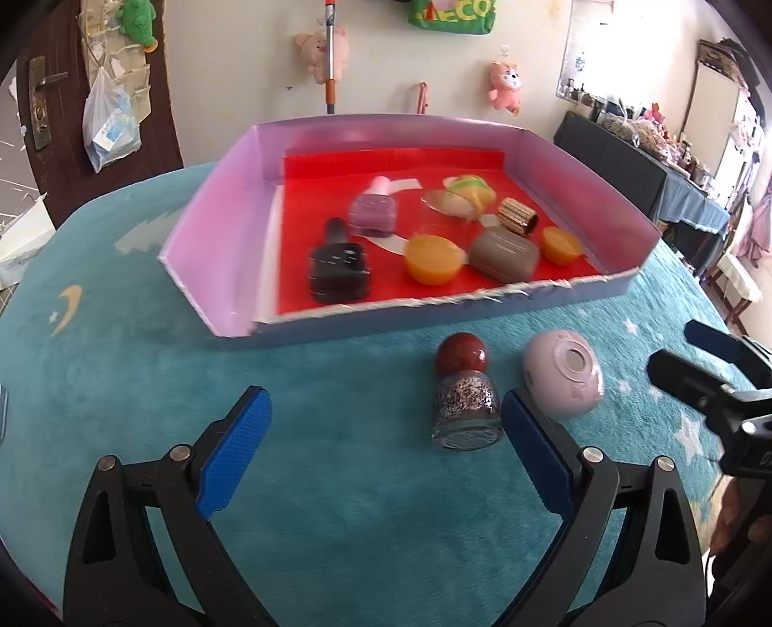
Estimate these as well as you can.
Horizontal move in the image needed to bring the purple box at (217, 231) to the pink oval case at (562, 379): right.
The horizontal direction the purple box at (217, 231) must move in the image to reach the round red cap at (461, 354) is right.
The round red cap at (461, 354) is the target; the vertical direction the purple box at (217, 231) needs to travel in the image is down.
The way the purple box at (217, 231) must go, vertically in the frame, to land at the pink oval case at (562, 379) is down.
